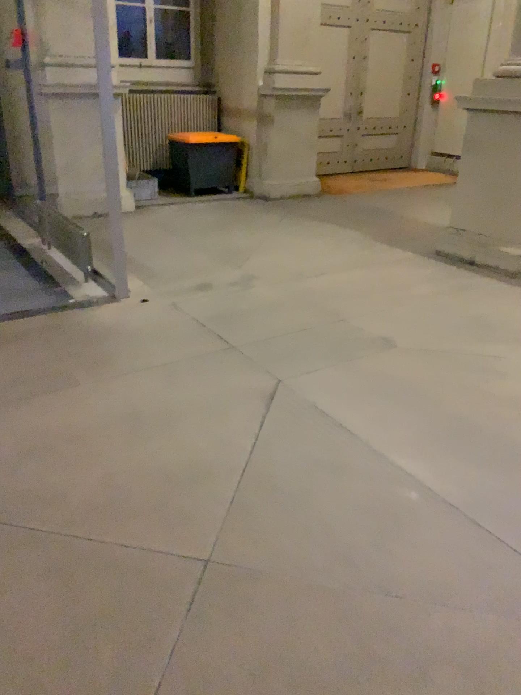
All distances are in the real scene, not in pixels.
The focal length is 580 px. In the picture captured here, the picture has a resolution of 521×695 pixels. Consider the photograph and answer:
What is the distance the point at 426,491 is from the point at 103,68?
292 cm

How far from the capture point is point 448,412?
2717mm

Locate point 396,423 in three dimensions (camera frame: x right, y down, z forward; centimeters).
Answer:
(62, 38, 261)

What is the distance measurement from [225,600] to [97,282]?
3030 mm

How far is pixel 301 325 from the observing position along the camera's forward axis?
362cm

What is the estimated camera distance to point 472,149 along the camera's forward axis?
483 cm

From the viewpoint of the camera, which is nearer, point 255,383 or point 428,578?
point 428,578

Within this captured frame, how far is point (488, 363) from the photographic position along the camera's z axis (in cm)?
320

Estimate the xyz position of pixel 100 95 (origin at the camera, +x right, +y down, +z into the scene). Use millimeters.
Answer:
(-956, -1471, 3477)

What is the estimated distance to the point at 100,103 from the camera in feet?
11.5

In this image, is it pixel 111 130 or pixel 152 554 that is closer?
pixel 152 554

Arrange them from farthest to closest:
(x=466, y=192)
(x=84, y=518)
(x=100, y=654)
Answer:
1. (x=466, y=192)
2. (x=84, y=518)
3. (x=100, y=654)

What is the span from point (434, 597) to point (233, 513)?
27.9 inches

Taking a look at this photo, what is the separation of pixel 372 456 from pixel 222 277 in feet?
7.85

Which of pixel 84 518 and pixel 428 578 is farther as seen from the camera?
pixel 84 518

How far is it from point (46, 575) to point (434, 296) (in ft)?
10.6

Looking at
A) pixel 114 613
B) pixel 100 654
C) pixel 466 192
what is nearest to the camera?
pixel 100 654

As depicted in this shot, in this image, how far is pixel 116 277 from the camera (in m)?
3.95

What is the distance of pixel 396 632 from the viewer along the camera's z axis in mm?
1621

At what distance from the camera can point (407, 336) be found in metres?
3.50

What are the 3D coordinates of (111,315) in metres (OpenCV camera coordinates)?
(-0.95, -0.16, 3.72)

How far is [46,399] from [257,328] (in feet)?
4.43

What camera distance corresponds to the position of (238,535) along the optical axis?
76.8 inches
